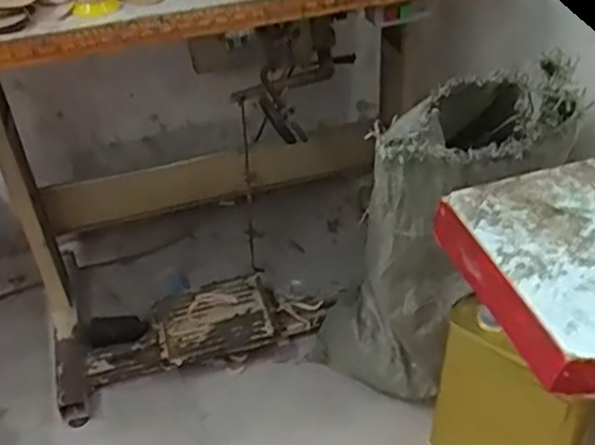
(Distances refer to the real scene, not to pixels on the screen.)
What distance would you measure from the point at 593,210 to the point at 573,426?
531mm

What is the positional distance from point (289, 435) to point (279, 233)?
0.557 m

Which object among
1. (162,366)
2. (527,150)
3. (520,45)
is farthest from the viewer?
(162,366)

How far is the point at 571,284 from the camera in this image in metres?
0.443

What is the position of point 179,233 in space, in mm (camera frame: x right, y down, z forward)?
(-279, 27, 1570)

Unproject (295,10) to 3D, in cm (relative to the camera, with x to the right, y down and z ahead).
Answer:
(-0.2, -29.0, 91.4)

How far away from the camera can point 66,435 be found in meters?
1.216

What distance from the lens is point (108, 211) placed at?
145.3cm

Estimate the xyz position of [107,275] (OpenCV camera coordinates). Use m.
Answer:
(-0.442, 0.123, 1.547)

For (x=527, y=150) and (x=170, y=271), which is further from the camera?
(x=170, y=271)

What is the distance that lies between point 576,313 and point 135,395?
1.017m

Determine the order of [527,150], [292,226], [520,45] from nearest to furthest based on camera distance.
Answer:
[527,150]
[520,45]
[292,226]

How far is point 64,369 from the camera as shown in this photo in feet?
4.197

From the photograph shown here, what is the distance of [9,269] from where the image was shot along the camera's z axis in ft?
5.094

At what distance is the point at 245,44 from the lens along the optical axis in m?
1.250

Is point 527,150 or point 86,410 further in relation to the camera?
point 86,410

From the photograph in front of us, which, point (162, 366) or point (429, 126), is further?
point (162, 366)

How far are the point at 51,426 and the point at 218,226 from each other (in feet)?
1.874

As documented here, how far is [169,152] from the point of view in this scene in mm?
1641

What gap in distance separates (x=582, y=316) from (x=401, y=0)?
651mm

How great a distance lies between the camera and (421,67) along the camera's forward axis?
48.31 inches

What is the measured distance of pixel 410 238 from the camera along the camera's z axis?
0.907 metres

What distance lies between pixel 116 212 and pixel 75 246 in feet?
0.441
